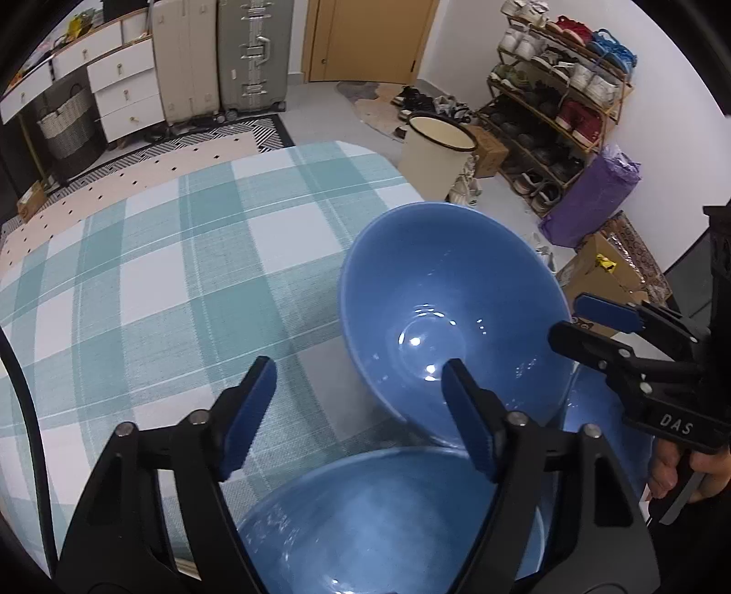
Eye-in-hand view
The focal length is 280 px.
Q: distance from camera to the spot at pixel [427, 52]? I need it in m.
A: around 1.89 m
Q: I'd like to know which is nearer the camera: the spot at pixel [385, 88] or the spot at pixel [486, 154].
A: the spot at pixel [486, 154]
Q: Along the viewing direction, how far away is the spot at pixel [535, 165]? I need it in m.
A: around 1.30 m
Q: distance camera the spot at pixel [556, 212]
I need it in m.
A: around 1.21 m
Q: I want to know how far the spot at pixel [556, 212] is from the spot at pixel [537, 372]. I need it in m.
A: around 1.46 m
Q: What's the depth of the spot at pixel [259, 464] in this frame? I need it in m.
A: around 0.17 m
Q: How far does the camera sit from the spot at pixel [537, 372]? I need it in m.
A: around 0.18 m
